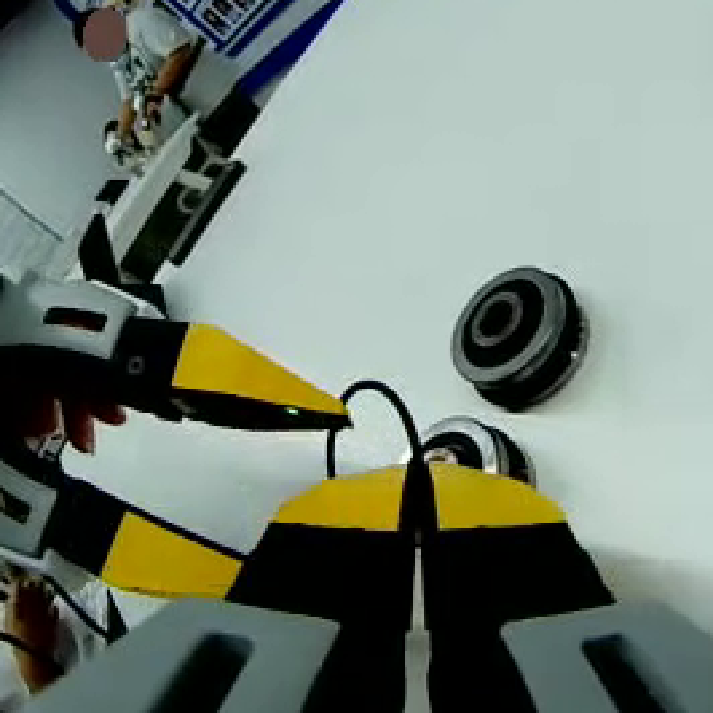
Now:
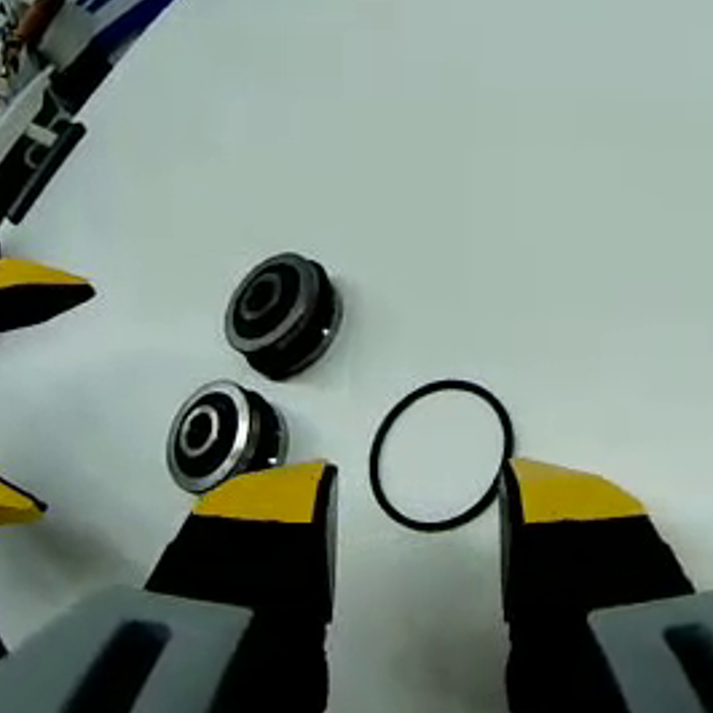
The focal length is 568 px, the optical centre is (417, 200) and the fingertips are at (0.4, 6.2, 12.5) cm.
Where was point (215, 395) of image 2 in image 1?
[449, 434]
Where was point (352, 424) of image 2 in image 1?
[611, 456]
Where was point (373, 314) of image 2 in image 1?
[624, 331]
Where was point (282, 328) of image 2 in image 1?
[528, 353]
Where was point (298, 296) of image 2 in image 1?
[543, 316]
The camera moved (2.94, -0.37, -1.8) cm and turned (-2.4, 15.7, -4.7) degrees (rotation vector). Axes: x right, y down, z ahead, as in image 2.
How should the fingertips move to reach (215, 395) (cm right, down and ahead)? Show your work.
Same point in image 1: (449, 434)
Lens distortion: too large to triangulate
Estimated depth ≈ 17.6 cm
Right of the camera ≈ -6.8 cm
Down from the camera ≈ 6.6 cm
From the fingertips = (right, down, depth) - fingertips = (-6.8, 6.6, 17.6) - (0.4, 6.2, 12.5) = (-7.2, 0.4, 5.1) cm
Would closing now pinch that exact spot? no
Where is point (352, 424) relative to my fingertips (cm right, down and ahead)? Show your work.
Same point in image 1: (611, 456)
Lens distortion: too large to triangulate
Estimated depth ≈ 16.6 cm
Right of the camera ≈ -2.0 cm
Down from the camera ≈ 7.0 cm
From the fingertips = (right, down, depth) - fingertips = (-2.0, 7.0, 16.6) - (0.4, 6.2, 12.5) = (-2.4, 0.8, 4.1) cm
Would closing now pinch that exact spot? no
